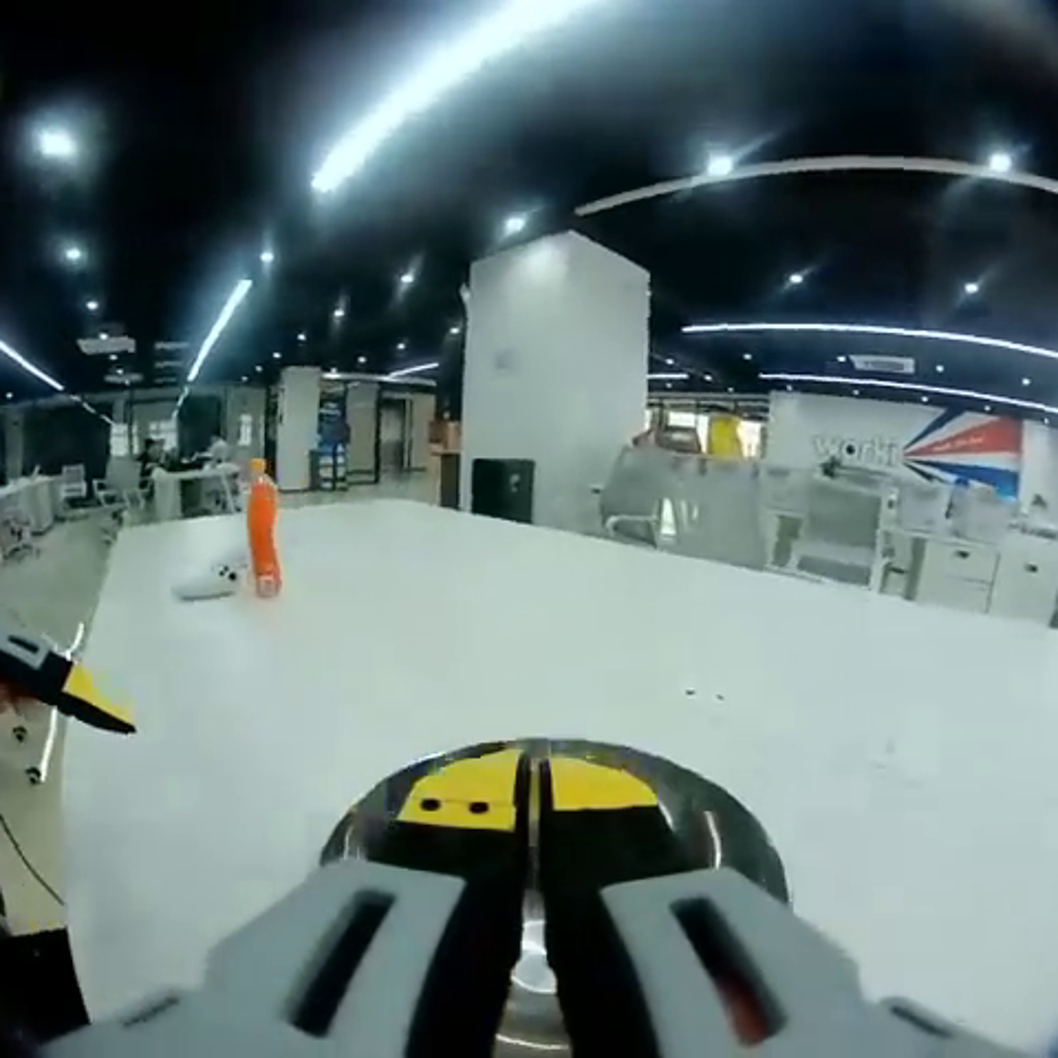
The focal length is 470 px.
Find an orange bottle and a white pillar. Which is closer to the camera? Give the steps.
Orange bottle: pixel (263, 501), depth ≈ 65.6 cm
White pillar: pixel (556, 307), depth ≈ 286.0 cm
Depths: 65.6 < 286.0
Answer: orange bottle
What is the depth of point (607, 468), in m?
3.286
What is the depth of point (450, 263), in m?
3.566
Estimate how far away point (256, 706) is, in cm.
38.6
